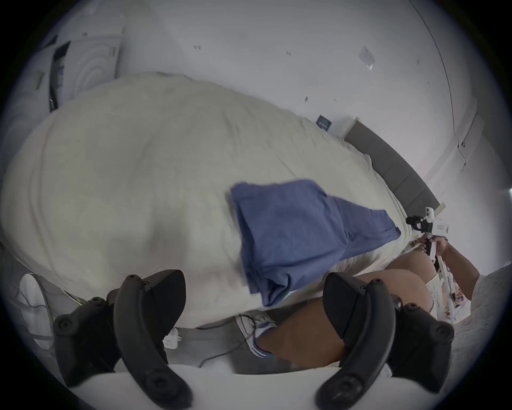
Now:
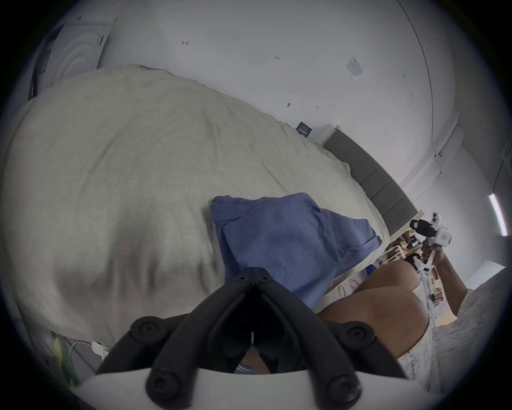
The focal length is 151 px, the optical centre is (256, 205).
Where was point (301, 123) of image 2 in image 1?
[320, 117]
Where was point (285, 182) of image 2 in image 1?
[300, 173]
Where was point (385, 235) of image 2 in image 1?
[407, 228]
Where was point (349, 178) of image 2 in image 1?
[370, 171]
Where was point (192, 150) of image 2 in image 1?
[215, 148]
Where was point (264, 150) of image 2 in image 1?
[281, 145]
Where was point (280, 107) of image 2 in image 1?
[298, 102]
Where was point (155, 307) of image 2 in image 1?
[182, 268]
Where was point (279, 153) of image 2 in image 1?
[296, 147]
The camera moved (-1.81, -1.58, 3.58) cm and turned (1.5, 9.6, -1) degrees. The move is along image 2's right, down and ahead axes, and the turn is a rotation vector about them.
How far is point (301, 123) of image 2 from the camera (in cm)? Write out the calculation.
Same point in image 1: (320, 117)
Lens distortion: too large to triangulate
Estimated depth ≈ 129.4 cm
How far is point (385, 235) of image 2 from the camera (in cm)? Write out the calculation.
Same point in image 1: (407, 228)
Lens distortion: too large to triangulate
Estimated depth ≈ 75.4 cm
